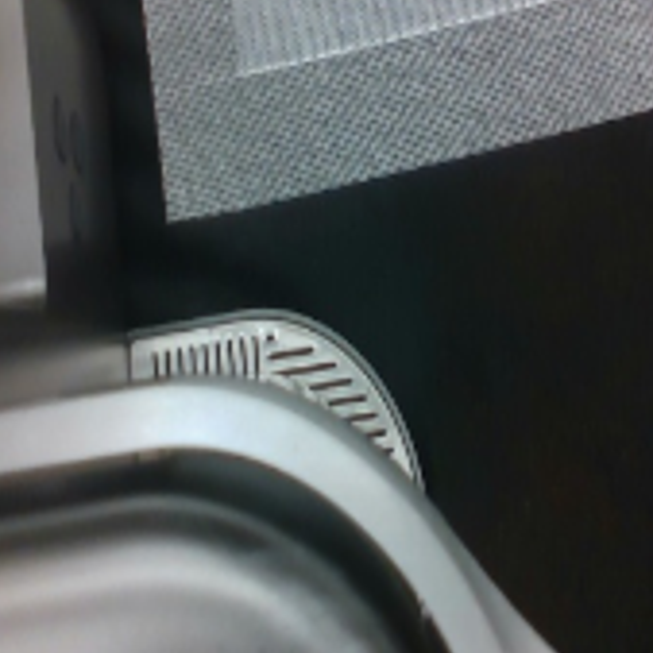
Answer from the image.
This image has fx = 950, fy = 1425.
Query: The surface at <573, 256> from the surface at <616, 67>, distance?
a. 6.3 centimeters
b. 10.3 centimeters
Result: a. 6.3 centimeters
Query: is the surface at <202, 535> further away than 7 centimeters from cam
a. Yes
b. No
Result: a. Yes
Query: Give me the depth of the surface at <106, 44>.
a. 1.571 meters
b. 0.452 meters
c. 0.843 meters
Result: b. 0.452 meters
